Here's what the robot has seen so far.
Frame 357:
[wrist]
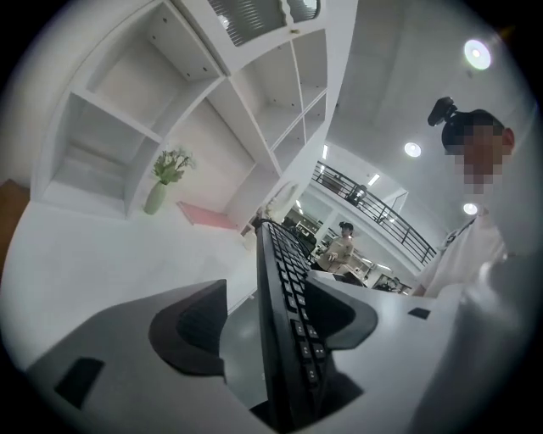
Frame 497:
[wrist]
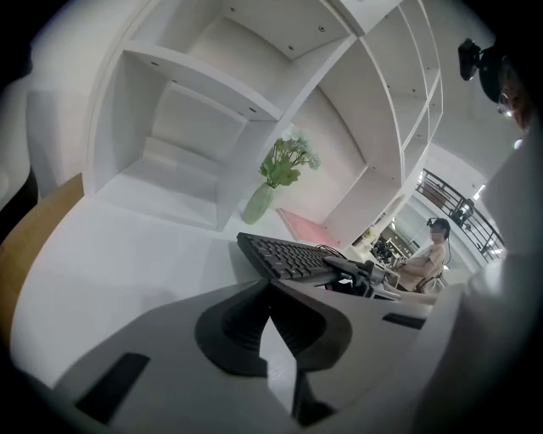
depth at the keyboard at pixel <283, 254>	22.2 cm.
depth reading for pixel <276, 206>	58.1 cm.
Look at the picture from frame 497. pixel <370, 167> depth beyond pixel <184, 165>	26.0 cm.
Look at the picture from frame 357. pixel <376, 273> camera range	385.4 cm.
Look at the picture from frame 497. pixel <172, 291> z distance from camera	13.0 cm.
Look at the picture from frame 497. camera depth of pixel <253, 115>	23.2 cm.
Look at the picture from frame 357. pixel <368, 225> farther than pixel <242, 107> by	340.1 cm.
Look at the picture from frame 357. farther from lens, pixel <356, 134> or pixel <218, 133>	Pixel <356, 134>.
